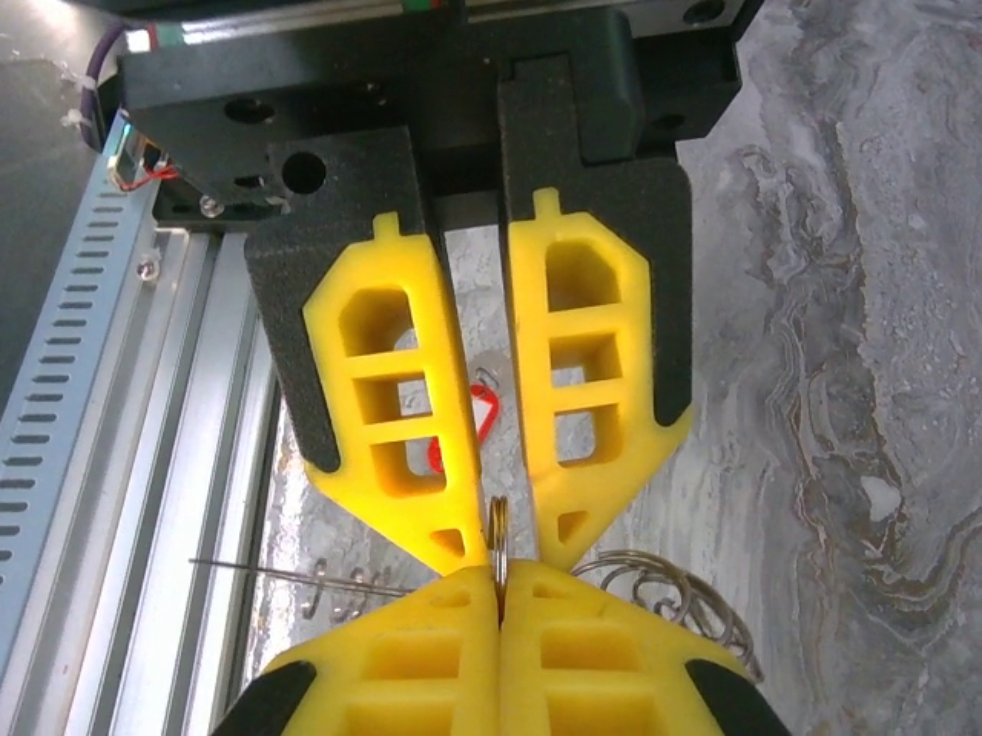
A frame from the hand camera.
[request] Reading across the image the way English is read, which one comes earlier, the red tag near x=485, y=405 or the metal strip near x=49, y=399?
[reply] The metal strip.
[request] To move the metal strip away from the middle of the image, do I slide it right or left?
[reply] Left.
